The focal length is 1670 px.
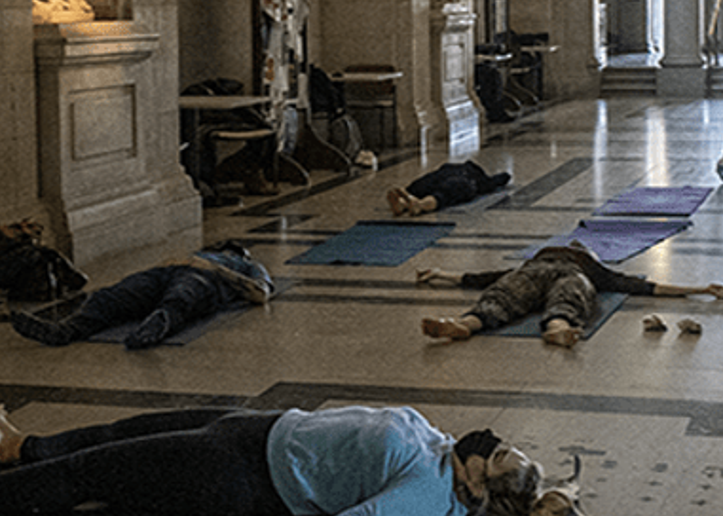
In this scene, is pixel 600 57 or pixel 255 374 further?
pixel 600 57

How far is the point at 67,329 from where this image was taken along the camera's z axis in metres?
7.45

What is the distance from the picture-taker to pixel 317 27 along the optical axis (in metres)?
16.8

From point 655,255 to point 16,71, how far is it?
12.6 ft

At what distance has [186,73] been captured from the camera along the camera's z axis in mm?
13725

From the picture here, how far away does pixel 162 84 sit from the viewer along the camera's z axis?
1095cm

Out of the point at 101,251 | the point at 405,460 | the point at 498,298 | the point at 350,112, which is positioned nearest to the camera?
the point at 405,460

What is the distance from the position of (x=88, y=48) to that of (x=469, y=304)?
2916 mm

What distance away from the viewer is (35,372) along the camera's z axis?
6.97 metres

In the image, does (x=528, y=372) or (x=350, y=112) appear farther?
(x=350, y=112)

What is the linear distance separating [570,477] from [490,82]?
52.1ft

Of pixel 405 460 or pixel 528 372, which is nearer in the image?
pixel 405 460

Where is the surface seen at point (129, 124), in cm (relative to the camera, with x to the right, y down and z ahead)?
(-146, -85, 1051)

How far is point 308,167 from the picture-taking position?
14.8 m

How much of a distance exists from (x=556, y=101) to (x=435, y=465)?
67.9 ft

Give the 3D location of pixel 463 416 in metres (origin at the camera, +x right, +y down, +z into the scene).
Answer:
(0.37, 0.58, 6.09)

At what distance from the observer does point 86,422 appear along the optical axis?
6146 millimetres

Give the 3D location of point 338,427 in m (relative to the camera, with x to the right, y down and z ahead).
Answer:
(-0.06, 0.47, 4.60)

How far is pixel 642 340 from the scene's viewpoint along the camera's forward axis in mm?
7356

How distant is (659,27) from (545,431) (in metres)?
32.0

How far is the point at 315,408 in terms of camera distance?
626 centimetres

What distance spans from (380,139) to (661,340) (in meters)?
9.66

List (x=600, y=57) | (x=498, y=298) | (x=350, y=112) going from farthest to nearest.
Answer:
1. (x=600, y=57)
2. (x=350, y=112)
3. (x=498, y=298)
